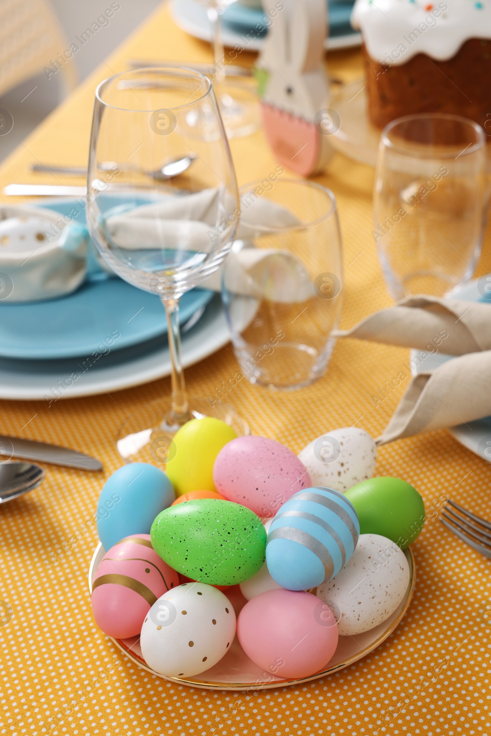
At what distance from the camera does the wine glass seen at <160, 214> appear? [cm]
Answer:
Maybe 62.4 cm.
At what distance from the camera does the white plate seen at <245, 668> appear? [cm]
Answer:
Maybe 52.3 cm.
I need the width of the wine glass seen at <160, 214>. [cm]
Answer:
8.6 cm or so.
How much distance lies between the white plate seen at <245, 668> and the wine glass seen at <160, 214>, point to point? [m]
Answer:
Around 0.264 m, point to point.
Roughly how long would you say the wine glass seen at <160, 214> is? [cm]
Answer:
I make the wine glass seen at <160, 214> about 22.5 cm.
